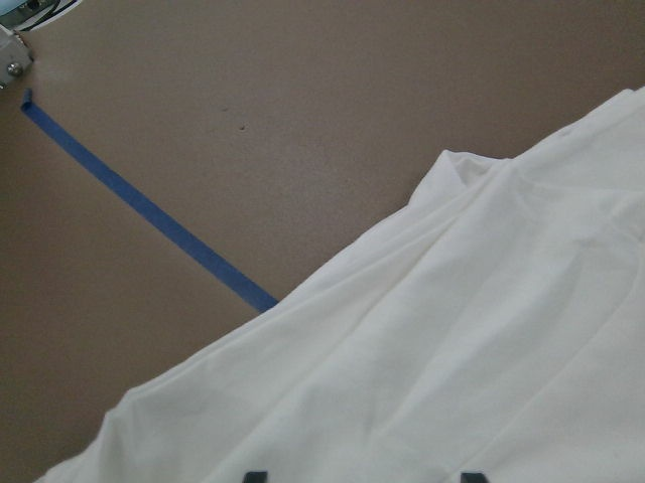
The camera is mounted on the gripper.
(1) which is nearer, the spot at pixel column 165, row 105 or the spot at pixel column 477, row 312
Solution: spot at pixel column 477, row 312
(2) The spot at pixel column 206, row 451 and the spot at pixel column 165, row 105: distance, in inches? Just the number.
Solution: 8.5
(3) quick q: the spot at pixel column 79, row 150 farther from cam than the spot at pixel column 575, row 375?
Solution: yes
(4) i need the depth for the spot at pixel column 128, row 45
I need it in inches. Just the number.
Solution: 13.5
(5) What's the z-distance of the spot at pixel column 71, row 438 from the camera, in inches? Just the number.
Solution: 8.9
(6) Less than 20 inches from the camera: is that where the spot at pixel column 206, row 451 is?
Solution: yes
